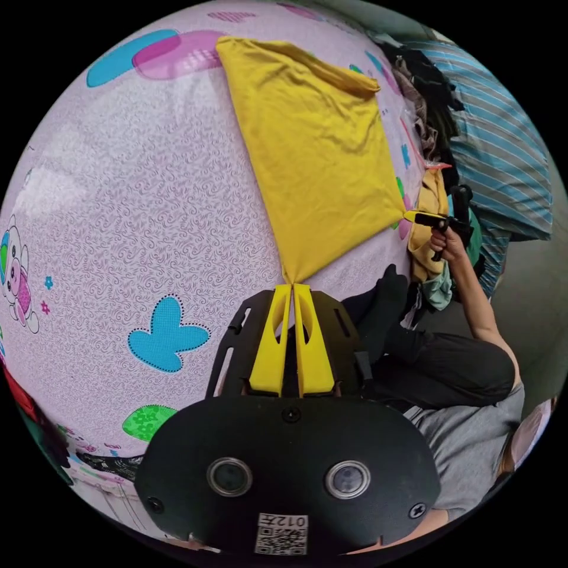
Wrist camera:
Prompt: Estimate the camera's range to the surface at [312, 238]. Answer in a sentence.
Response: The surface at [312, 238] sits 23.0 centimeters from the camera.

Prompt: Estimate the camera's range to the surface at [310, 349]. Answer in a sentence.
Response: The surface at [310, 349] sits 7.6 centimeters from the camera.

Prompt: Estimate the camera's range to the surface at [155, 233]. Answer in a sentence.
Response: The surface at [155, 233] sits 13.1 centimeters from the camera.

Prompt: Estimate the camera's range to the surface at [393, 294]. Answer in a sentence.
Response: The surface at [393, 294] sits 35.0 centimeters from the camera.

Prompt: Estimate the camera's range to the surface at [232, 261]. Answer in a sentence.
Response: The surface at [232, 261] sits 18.9 centimeters from the camera.

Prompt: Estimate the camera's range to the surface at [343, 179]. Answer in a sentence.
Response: The surface at [343, 179] sits 22.9 centimeters from the camera.

